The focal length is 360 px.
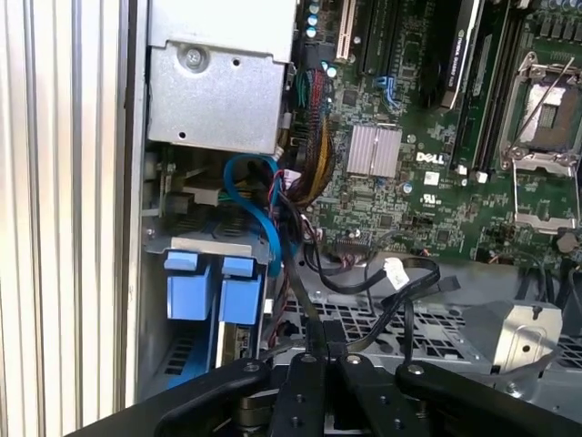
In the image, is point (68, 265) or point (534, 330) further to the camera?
point (68, 265)

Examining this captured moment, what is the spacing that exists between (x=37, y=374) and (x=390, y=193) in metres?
0.417

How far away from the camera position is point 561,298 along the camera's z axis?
35.9 cm

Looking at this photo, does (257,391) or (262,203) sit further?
(262,203)

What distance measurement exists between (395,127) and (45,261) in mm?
364

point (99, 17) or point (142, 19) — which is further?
point (99, 17)

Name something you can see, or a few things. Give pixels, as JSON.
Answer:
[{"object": "blue cable", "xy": [254, 209]}, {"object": "tagged black cable", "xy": [400, 274]}]

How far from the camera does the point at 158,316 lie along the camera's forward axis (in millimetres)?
244

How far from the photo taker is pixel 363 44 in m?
0.298

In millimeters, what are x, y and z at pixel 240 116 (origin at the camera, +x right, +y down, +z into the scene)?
(-25, -51, 174)

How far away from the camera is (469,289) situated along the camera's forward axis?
36.7cm

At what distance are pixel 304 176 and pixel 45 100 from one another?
10.14 inches

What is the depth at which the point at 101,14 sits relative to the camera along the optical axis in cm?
31.3

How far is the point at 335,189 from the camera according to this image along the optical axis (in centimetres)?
32.8

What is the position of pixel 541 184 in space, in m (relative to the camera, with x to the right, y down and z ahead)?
(0.235, -0.036, 0.335)

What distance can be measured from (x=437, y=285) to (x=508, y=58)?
0.210 m

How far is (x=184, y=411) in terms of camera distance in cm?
9.0

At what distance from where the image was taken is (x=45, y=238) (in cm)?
35.4
